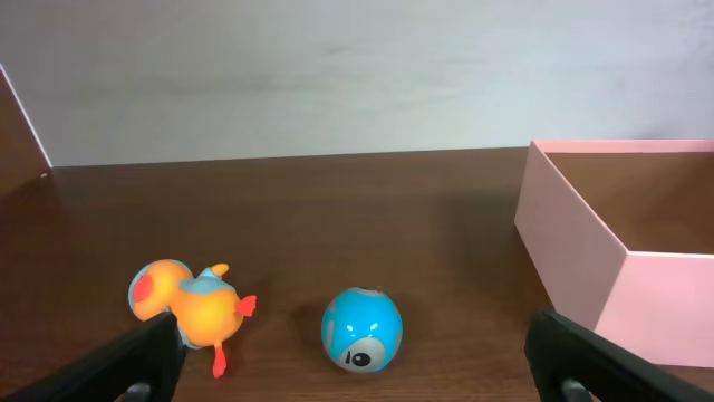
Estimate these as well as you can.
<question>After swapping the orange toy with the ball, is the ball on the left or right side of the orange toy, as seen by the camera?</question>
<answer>Left</answer>
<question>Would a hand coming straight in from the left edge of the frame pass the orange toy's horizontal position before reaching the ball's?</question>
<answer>Yes</answer>
